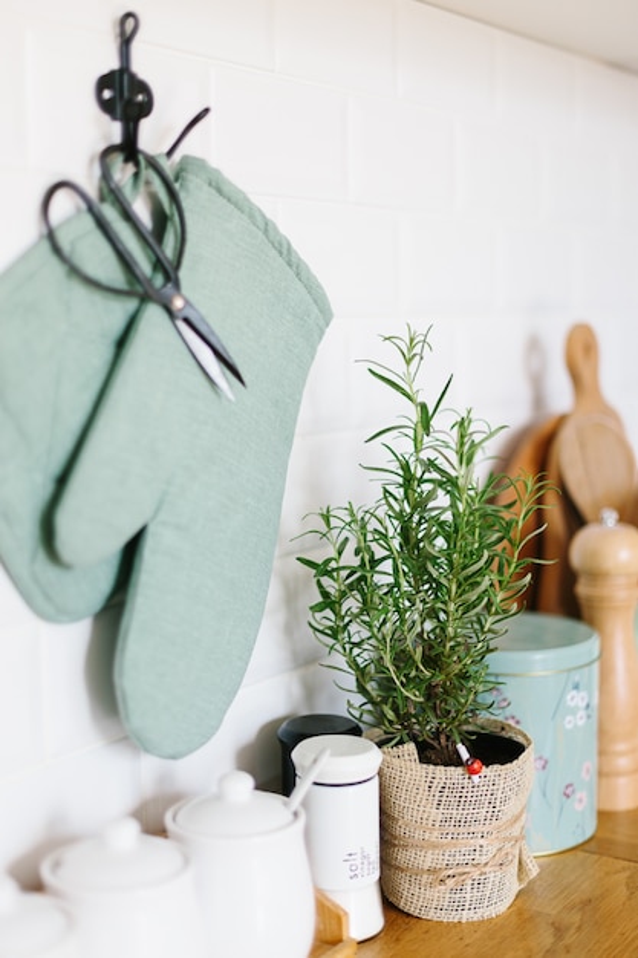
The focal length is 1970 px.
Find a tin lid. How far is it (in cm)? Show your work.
Pixel: (543, 645)
Edges: (490, 654), (598, 638)
Size in pixels = sqrt((598 - 490)**2 + (654 - 638)**2) = 109 px
True size ~ 8.3 cm
Depth = focal length * true size / size in pixels = 1970 * 8.3 / 109 = 150.0 cm
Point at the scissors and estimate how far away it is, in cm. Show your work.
Pixel: (144, 283)
Edges: (68, 179), (233, 397)
Size in pixels = sqrt((233 - 68)**2 + (397 - 179)**2) = 273 px
True size ~ 17.2 cm
Depth = focal length * true size / size in pixels = 1970 * 17.2 / 273 = 124.1 cm
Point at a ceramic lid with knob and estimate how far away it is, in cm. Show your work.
Pixel: (115, 860)
Edges: (42, 870), (184, 853)
Size in pixels = sqrt((184 - 42)**2 + (870 - 853)**2) = 143 px
True size ~ 8.4 cm
Depth = focal length * true size / size in pixels = 1970 * 8.4 / 143 = 115.7 cm
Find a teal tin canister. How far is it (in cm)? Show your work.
Pixel: (553, 720)
Edges: (540, 612), (565, 848)
Size in pixels = sqrt((565 - 540)**2 + (848 - 612)**2) = 237 px
True size ~ 17.7 cm
Depth = focal length * true size / size in pixels = 1970 * 17.7 / 237 = 147.1 cm
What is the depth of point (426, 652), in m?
1.363
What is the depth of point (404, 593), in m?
1.359
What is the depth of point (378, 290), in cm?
152.0
